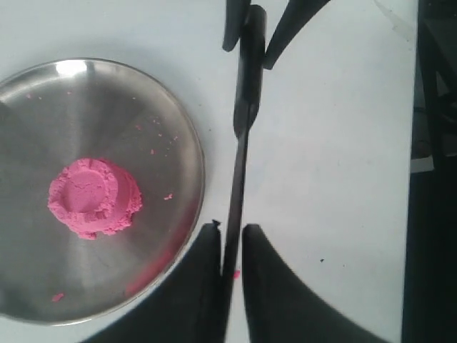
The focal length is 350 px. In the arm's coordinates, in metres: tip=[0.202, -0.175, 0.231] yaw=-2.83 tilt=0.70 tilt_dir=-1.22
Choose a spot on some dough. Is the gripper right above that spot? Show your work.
Dough: pixel (92, 196)
Spot straight below the gripper: (237, 270)
Error right in the image ≈ -0.132 m
Error up in the image ≈ 0.063 m
Image right, in the arm's axes = (cos(yaw), sin(yaw)) = (cos(-2.83), sin(-2.83)) = (-0.952, -0.307)
Image up, in the arm's axes = (-sin(yaw), cos(yaw)) = (0.307, -0.952)
Move = error right * image right + error up * image up = -0.132 * (-0.952, -0.307) + 0.063 * (0.307, -0.952) = (0.145, -0.019) m
Target = tip + move = (0.202, -0.175) + (0.145, -0.019) = (0.347, -0.194) m
Length of the move = sqrt(0.145^2 + (-0.019)^2) = 0.146 m
Lined up (within 0.02 m)? 0.146 >= 0.02, so no
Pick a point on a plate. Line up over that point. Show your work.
Plate: pixel (42, 106)
Spot straight below the gripper: (237, 270)
Error right in the image ≈ -0.210 m
Error up in the image ≈ 0.167 m
Image right, in the arm's axes = (cos(yaw), sin(yaw)) = (cos(-2.83), sin(-2.83)) = (-0.952, -0.307)
Image up, in the arm's axes = (-sin(yaw), cos(yaw)) = (0.307, -0.952)
Move = error right * image right + error up * image up = -0.210 * (-0.952, -0.307) + 0.167 * (0.307, -0.952) = (0.251, -0.095) m
Target = tip + move = (0.202, -0.175) + (0.251, -0.095) = (0.453, -0.270) m
Length of the move = sqrt(0.251^2 + (-0.095)^2) = 0.268 m
Lined up already (within 0.02 m)? 0.268 >= 0.02, so no
